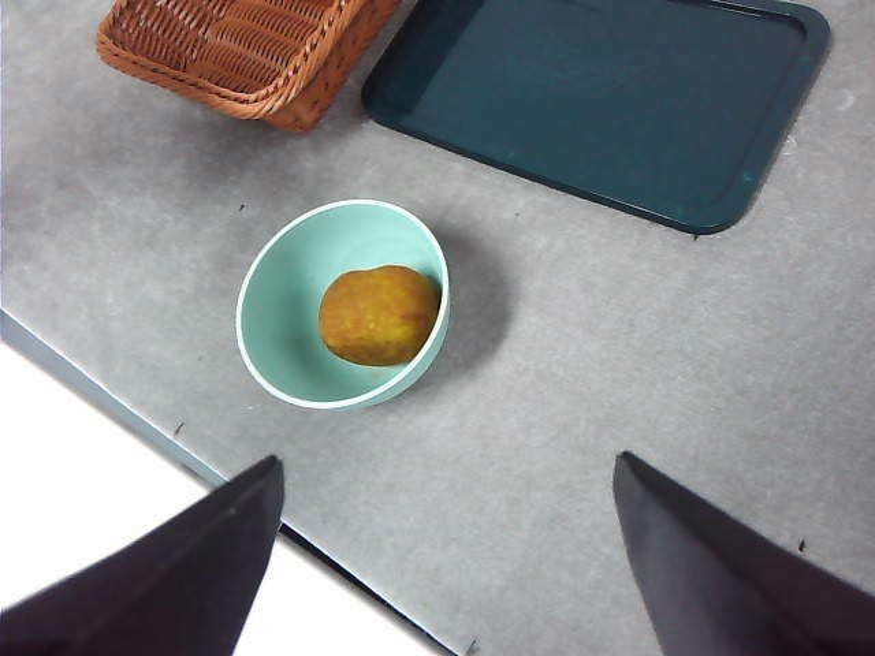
| sideways and up-down end effector shift to the plate at pixel (603, 96) (centimeters; count right and down as positive) | (9.7, -6.6) |
| nearer jaws the teal bowl at pixel (280, 320) vs the golden oval fruit at pixel (378, 315) | golden oval fruit |
| the plate at pixel (603, 96) distance along gripper axis (centimeters) | 31.1 |
